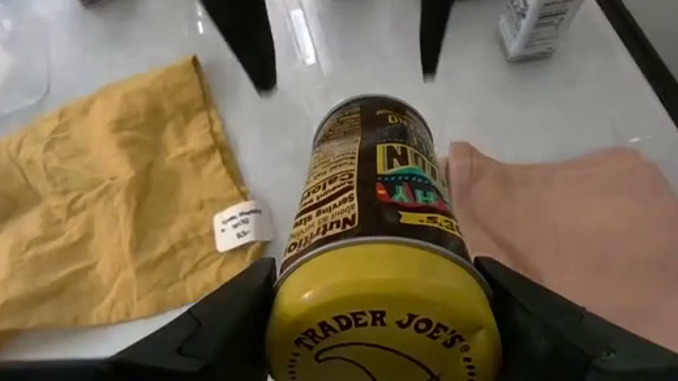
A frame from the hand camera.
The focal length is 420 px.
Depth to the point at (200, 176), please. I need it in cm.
35.8cm
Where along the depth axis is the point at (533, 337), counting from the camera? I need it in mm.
73mm
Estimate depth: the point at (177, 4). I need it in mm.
450mm
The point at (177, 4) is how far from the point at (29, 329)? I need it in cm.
33.9cm
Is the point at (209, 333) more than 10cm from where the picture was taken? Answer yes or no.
no
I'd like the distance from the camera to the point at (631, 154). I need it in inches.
12.1in
